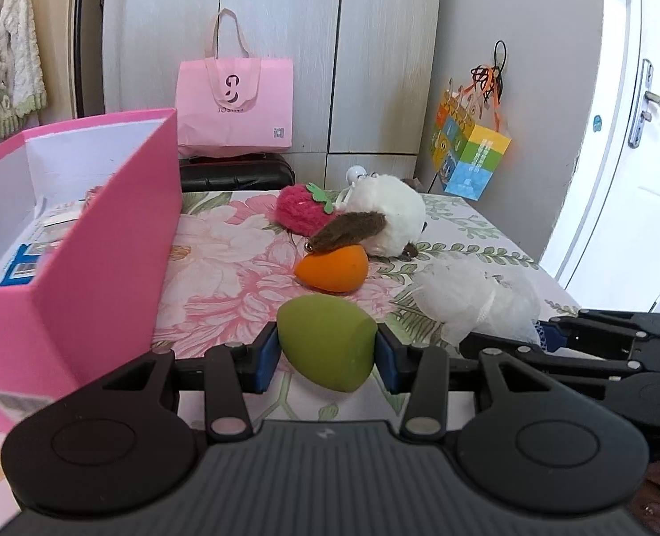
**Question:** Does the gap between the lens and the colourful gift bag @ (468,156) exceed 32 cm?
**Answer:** Yes

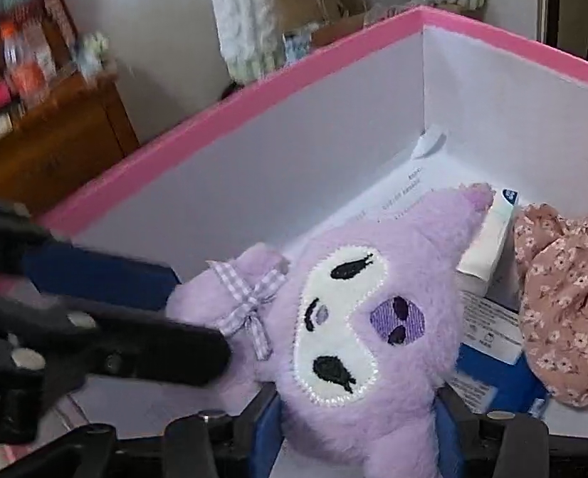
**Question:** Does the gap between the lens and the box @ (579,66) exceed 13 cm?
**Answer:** Yes

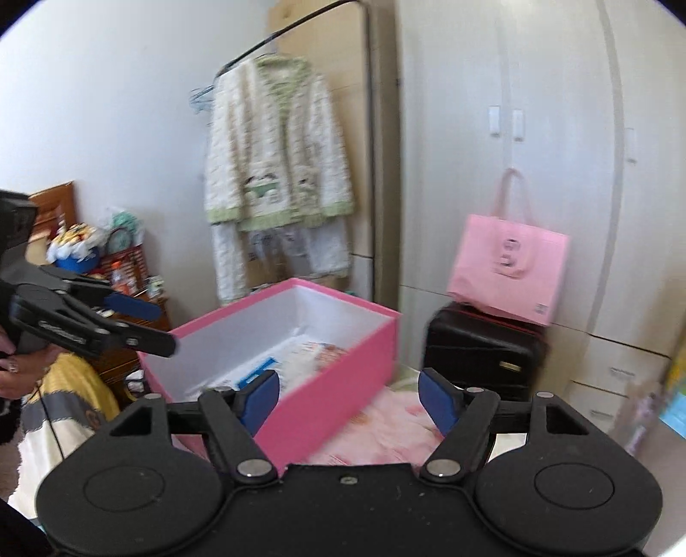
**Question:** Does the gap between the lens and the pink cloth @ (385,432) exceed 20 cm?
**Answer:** Yes

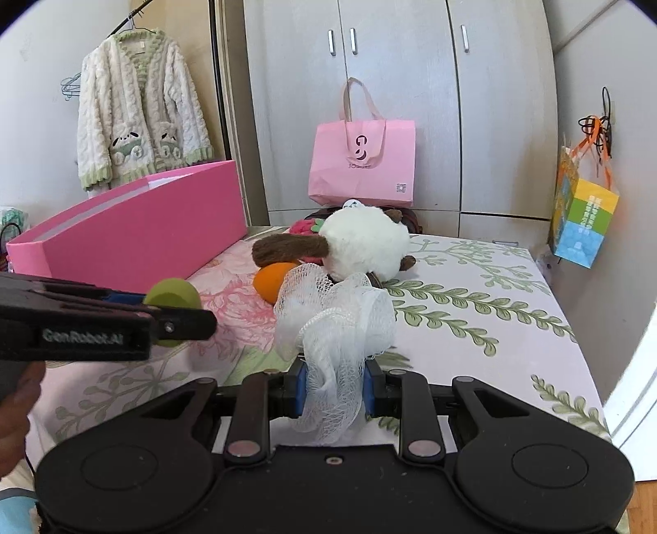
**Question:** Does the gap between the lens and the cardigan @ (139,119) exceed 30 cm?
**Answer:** Yes

